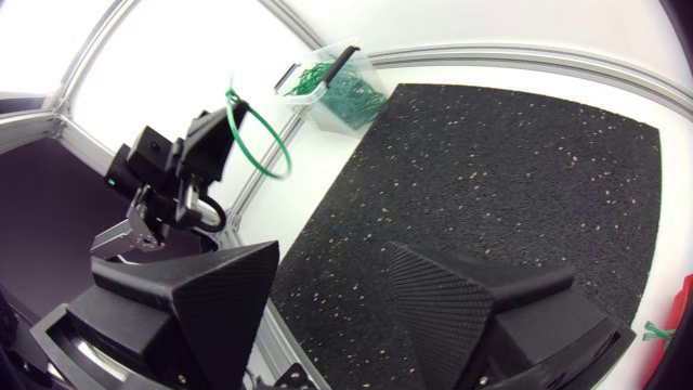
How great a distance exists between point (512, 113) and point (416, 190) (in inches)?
8.52

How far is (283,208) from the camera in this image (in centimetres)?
64.9

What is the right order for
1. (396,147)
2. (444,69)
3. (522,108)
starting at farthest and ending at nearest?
(444,69)
(396,147)
(522,108)

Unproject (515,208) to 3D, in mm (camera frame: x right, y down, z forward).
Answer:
(236, 34, 261)

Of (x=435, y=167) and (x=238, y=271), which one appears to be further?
(x=435, y=167)

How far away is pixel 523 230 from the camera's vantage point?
0.24 meters

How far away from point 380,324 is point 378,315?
0.01 metres

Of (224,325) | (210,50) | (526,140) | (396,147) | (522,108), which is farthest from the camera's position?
(210,50)

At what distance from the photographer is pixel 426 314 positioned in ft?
0.23

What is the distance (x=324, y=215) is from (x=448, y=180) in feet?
0.86

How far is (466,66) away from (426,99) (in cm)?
13.7

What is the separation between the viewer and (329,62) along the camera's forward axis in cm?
58.5

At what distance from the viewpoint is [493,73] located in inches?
15.62

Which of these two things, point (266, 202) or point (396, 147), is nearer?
point (396, 147)

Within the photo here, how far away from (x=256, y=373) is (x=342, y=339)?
0.27 meters

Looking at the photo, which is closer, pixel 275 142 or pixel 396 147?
pixel 396 147

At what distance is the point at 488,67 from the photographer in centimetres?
41.0

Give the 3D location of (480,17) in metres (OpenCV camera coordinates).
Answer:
(0.295, -0.339, 0.357)

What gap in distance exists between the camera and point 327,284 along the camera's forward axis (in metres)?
0.41

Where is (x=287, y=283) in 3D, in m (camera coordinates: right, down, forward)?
(-0.102, 0.209, 0.476)

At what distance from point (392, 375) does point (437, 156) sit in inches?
13.68

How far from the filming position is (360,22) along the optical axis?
0.60 m

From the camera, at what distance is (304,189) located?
0.63 meters
